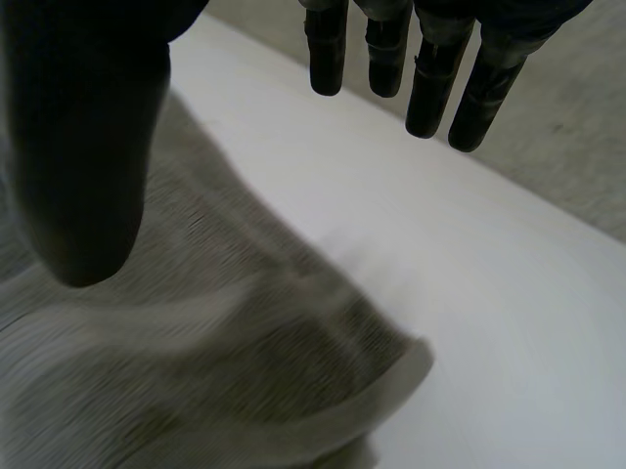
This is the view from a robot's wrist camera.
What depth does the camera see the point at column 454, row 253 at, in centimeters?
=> Approximately 44.6 centimeters.
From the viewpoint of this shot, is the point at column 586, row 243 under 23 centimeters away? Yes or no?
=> No.
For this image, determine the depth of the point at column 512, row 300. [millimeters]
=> Approximately 402 millimeters.
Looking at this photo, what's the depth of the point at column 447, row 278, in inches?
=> Approximately 16.1 inches.
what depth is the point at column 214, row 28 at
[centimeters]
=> Approximately 76.4 centimeters.
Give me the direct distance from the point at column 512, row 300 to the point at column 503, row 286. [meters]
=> Approximately 0.019 meters.
